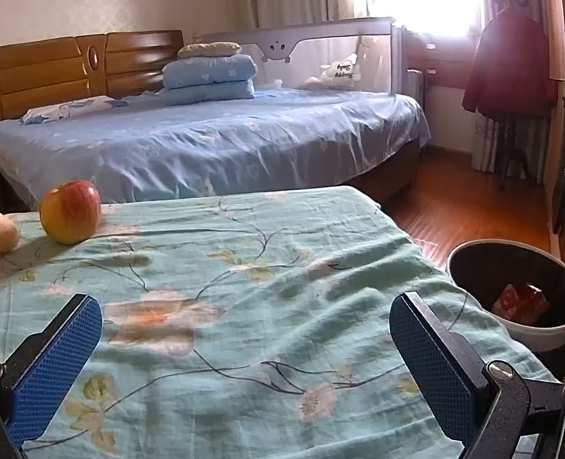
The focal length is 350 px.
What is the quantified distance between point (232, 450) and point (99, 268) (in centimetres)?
27.8

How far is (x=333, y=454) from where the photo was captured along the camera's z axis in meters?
0.18

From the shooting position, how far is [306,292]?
0.34 m

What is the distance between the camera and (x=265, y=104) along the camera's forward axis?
1620mm

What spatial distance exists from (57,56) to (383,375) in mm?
2739

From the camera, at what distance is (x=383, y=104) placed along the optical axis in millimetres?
1510

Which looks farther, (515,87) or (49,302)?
(515,87)

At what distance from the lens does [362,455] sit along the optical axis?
17.9cm

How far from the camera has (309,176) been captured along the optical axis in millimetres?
1003

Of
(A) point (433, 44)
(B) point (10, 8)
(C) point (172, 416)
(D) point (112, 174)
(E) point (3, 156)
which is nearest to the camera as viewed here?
(C) point (172, 416)

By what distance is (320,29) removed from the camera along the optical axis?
202.2cm

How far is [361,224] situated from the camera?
470 mm

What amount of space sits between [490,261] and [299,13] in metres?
3.05

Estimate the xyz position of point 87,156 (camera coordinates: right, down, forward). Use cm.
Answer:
(-40.0, -14.6, 64.2)

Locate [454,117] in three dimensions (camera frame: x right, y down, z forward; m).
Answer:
(1.354, -0.818, 2.417)

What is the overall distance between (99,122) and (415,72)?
2.03 m

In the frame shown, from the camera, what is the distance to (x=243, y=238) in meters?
0.45

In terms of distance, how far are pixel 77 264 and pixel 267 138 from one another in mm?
614

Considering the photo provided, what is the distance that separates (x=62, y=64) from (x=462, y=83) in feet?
9.76

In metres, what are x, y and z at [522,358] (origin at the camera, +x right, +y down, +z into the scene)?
(0.200, 0.110, 0.230)

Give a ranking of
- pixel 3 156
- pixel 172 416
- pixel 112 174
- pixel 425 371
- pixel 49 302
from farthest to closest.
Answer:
pixel 3 156 > pixel 112 174 > pixel 49 302 > pixel 172 416 > pixel 425 371

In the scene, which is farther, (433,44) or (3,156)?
(433,44)

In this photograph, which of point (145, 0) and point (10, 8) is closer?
point (10, 8)
